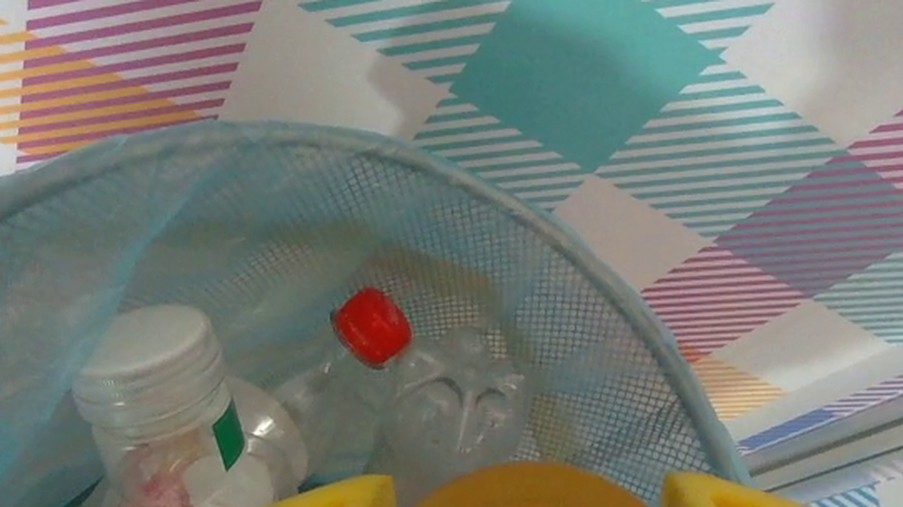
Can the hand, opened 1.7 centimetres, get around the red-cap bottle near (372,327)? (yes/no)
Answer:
no
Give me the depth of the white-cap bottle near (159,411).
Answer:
19 centimetres
